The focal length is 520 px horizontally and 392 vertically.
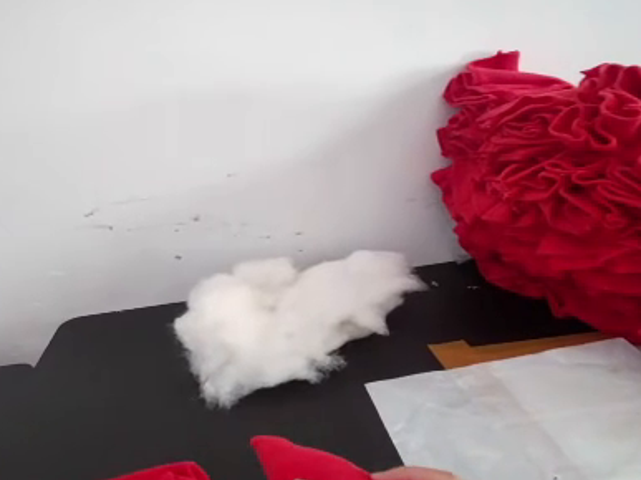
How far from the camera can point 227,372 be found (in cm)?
54.4

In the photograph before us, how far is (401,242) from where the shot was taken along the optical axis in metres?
0.788

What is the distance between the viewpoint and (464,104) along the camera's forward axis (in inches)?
25.52

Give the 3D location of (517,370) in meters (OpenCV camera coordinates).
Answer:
(0.191, 0.172, 0.554)

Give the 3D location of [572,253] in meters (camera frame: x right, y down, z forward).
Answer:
(0.235, 0.017, 0.530)

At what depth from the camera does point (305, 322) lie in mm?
560

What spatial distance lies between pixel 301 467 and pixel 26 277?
1.852 feet

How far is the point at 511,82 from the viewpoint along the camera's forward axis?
62.6 centimetres

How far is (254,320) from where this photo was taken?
0.557m

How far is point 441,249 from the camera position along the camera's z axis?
79.7 centimetres

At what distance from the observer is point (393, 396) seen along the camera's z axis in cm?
53.2

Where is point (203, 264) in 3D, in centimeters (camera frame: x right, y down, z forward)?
(-17.6, 4.7, 75.7)

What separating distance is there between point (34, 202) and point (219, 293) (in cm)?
31.9

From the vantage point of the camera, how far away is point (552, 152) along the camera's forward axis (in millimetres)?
514

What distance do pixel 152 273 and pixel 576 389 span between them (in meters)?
0.544
